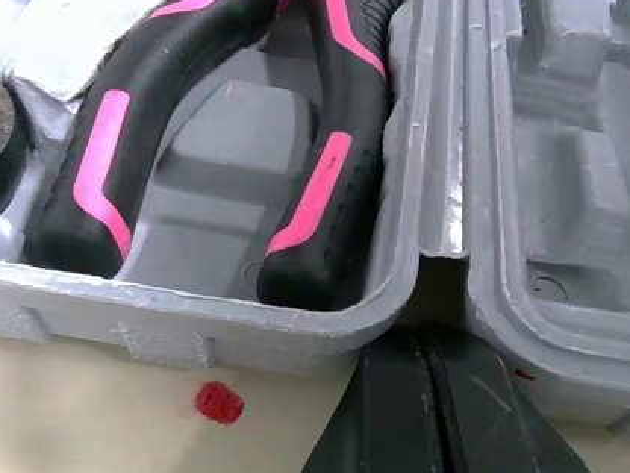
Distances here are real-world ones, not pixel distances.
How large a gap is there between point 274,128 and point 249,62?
25mm

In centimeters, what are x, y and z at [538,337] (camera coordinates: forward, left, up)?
(7.5, -2.9, -1.3)

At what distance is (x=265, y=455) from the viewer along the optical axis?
0.09 meters

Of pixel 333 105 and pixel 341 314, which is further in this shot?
pixel 333 105

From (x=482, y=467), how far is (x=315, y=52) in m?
0.10

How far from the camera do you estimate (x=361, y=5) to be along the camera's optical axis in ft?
0.42

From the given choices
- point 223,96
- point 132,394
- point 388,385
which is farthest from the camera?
point 223,96

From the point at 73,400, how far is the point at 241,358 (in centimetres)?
2.9

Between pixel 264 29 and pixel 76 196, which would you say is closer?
pixel 76 196

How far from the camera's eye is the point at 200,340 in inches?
3.20

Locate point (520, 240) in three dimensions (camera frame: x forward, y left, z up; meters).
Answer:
(0.087, -0.031, -0.001)

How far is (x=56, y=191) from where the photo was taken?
93mm

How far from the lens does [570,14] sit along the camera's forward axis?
0.451ft

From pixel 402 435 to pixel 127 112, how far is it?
0.07 metres

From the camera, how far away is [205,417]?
0.09 metres

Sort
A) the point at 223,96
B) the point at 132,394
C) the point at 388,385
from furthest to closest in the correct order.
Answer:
1. the point at 223,96
2. the point at 132,394
3. the point at 388,385

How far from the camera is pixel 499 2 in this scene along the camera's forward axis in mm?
130

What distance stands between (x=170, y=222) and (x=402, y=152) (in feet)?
0.14

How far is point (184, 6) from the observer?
0.12 meters

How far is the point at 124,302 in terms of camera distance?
76 millimetres

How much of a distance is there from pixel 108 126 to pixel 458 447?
73mm

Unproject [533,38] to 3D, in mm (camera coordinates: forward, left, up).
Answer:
(143, -53, 47)
